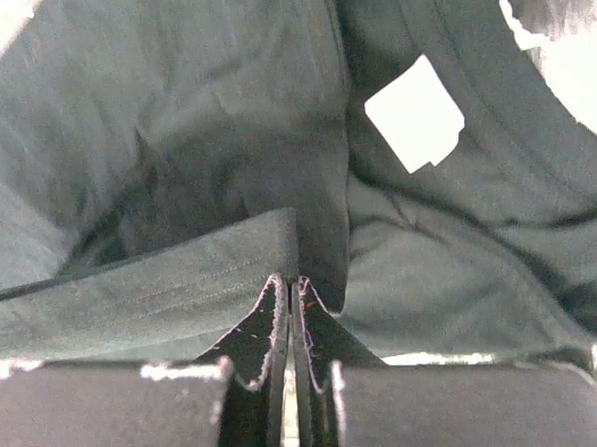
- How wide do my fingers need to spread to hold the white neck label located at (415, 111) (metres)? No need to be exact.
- about 0.03 metres
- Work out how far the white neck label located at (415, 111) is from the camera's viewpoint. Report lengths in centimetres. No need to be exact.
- about 16 centimetres
